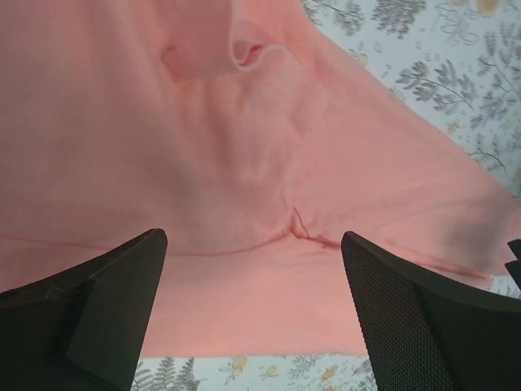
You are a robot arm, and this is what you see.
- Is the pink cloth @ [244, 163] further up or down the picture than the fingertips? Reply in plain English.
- The pink cloth @ [244, 163] is further up in the picture.
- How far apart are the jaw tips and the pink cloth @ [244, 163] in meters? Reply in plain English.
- The Euclidean distance from the gripper fingertips to the pink cloth @ [244, 163] is 0.057 metres.
